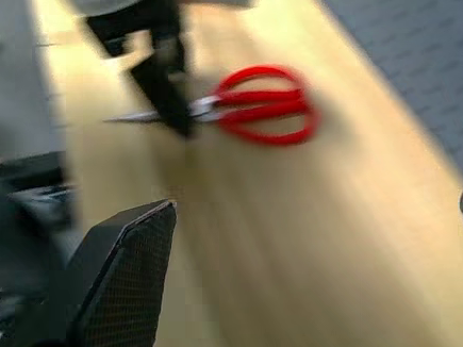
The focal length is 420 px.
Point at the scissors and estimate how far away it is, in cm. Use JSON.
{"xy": [279, 102], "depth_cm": 36.8}
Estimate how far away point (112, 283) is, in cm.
6.6
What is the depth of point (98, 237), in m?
0.07
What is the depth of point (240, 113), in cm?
34.8
